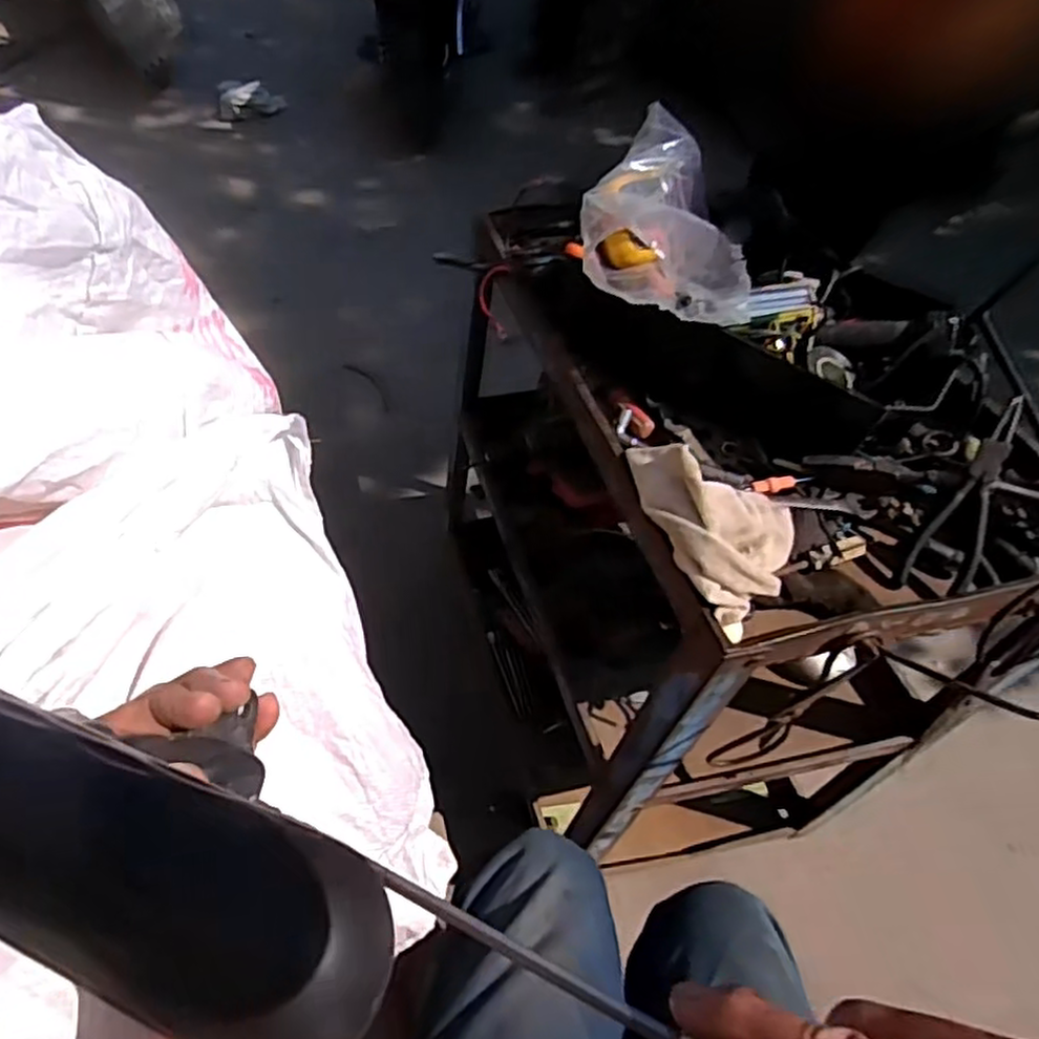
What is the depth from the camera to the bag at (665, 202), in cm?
69.5
